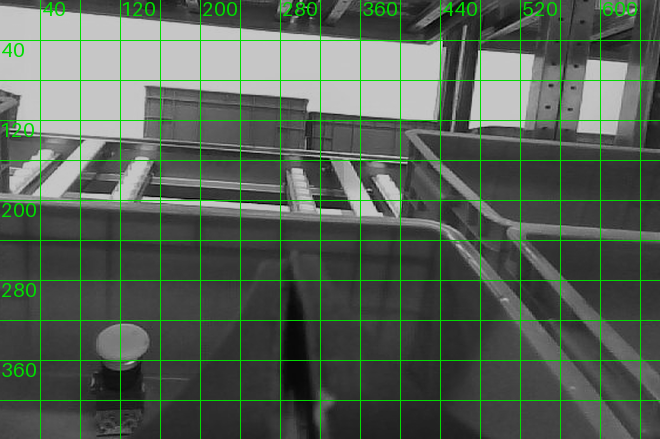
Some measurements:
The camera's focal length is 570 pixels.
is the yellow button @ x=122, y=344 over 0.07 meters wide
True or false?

False

